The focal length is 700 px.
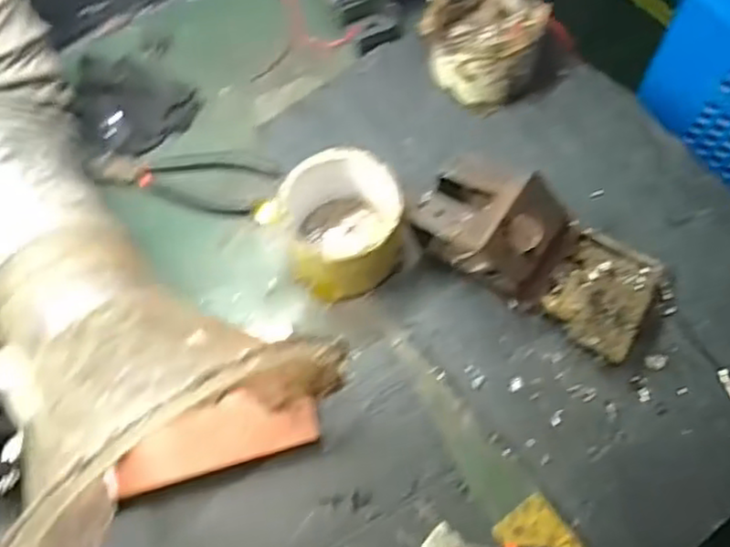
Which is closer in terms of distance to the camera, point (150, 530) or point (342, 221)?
point (150, 530)

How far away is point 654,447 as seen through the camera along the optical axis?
473mm

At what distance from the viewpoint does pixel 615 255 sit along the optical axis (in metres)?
0.513

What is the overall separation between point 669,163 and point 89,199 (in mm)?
421

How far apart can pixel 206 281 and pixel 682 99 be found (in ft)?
1.399

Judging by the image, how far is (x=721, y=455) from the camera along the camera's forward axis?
471mm

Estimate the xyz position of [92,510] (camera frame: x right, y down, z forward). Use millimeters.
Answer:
(-166, 144, 420)

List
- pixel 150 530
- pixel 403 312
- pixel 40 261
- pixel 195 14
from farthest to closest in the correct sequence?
pixel 195 14 → pixel 403 312 → pixel 150 530 → pixel 40 261

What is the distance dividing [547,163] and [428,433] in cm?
23.4

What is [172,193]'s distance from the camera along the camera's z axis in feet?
1.816

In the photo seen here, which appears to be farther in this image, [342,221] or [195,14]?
[195,14]

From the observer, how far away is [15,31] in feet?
1.550

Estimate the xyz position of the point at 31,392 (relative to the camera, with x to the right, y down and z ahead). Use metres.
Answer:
(-0.182, 0.065, 0.380)

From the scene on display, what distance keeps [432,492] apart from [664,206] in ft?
0.910

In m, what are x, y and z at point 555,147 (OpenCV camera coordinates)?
(0.151, -0.100, 0.558)

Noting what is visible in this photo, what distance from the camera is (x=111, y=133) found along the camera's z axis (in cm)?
55.3

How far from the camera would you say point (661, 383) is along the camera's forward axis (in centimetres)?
49.0

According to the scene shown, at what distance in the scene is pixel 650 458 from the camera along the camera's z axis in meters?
0.470

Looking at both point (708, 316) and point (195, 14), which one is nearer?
point (708, 316)

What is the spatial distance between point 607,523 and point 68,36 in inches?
21.76

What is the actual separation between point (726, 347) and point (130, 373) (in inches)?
15.74

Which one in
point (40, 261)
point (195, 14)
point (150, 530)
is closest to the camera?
point (40, 261)

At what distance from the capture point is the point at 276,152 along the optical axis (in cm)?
55.7
